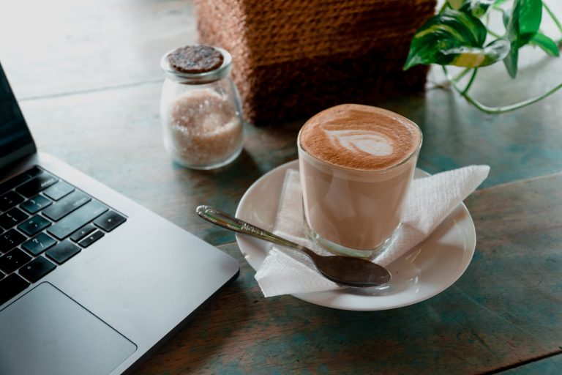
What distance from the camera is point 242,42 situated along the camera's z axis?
0.65 meters

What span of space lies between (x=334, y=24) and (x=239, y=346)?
44 centimetres

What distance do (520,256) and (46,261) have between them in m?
0.47

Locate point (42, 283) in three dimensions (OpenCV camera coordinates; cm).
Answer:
(-22, 9, 45)

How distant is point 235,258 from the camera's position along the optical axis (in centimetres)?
52

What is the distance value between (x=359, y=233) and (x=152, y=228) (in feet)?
0.69

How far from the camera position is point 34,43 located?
91 centimetres

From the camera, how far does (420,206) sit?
0.53 m

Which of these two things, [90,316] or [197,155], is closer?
[90,316]

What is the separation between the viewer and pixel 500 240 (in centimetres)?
52

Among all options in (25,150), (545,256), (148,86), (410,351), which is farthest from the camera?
(148,86)

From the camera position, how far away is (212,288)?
45cm

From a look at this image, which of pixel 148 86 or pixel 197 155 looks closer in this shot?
pixel 197 155

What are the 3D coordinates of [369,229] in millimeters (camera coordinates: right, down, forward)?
(86, 41, 481)

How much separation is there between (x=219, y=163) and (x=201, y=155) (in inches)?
1.1

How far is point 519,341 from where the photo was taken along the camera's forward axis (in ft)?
1.40

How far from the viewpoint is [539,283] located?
1.57ft

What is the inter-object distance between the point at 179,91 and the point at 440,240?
355 mm

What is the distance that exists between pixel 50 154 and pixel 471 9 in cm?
59

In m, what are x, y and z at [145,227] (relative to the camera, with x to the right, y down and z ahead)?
(-0.14, 0.04, 0.52)

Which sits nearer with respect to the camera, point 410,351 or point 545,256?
point 410,351

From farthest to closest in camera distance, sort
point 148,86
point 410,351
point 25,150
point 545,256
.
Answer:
1. point 148,86
2. point 25,150
3. point 545,256
4. point 410,351

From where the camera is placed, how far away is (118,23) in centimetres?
97
